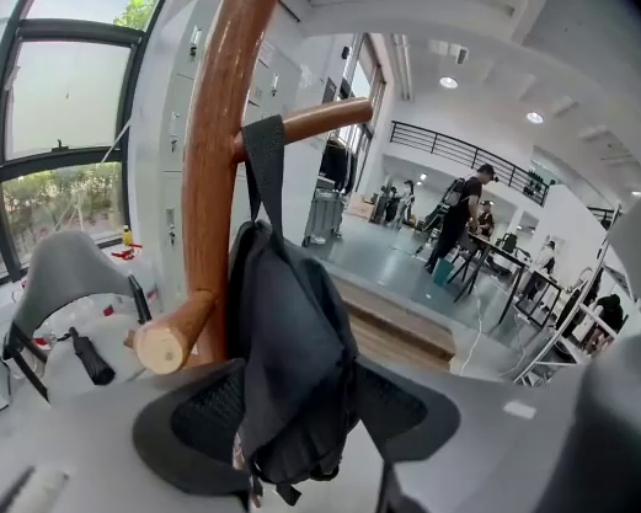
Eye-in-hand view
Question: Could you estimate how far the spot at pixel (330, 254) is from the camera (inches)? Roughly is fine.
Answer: 85

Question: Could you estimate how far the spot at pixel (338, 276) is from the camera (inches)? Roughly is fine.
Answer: 74

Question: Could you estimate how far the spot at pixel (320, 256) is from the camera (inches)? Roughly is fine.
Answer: 79

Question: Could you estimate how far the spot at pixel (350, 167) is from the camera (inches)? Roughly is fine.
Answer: 123

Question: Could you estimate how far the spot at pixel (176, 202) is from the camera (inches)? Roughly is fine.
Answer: 30

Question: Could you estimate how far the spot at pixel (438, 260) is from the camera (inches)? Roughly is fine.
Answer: 85

